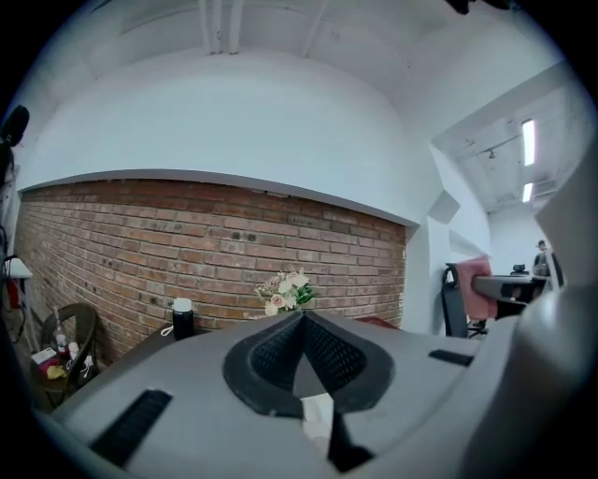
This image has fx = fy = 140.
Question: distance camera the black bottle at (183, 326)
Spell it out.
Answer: Thirty-eight centimetres

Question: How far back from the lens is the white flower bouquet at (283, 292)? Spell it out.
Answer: Forty-one centimetres

